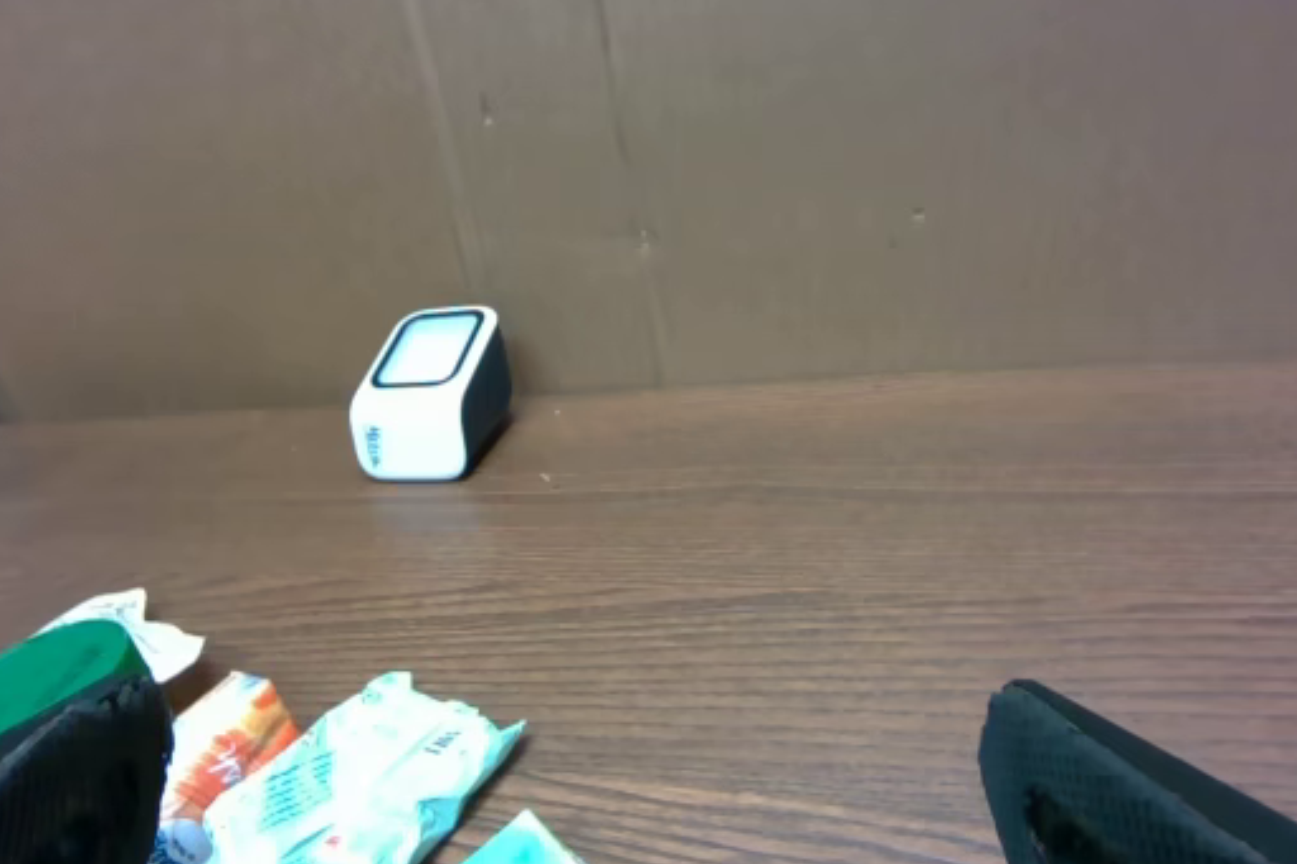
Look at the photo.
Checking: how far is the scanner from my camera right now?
Roughly 22.2 inches
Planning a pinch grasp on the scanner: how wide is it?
Roughly 4.9 inches
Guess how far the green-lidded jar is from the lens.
Roughly 11.9 inches
